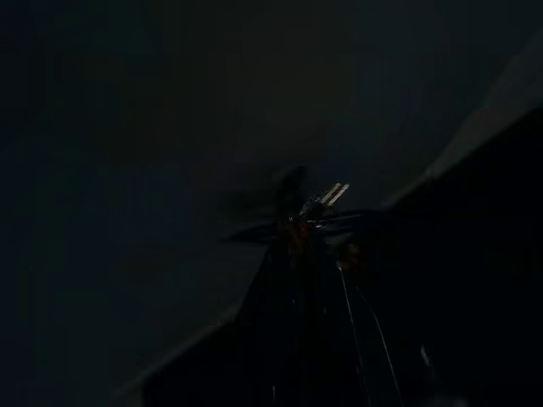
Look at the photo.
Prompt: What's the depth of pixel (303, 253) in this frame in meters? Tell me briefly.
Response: Around 0.090m.

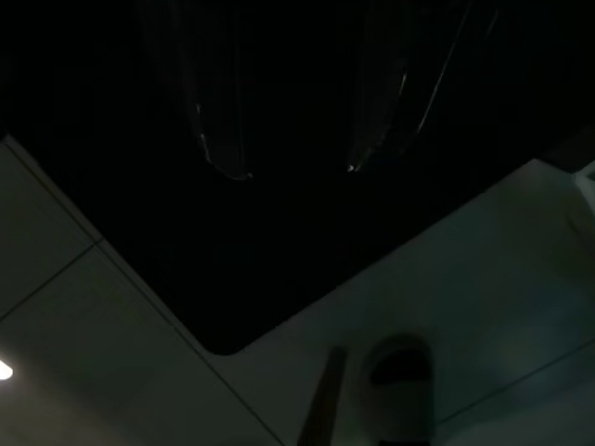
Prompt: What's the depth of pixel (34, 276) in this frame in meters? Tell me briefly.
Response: Around 0.712m.

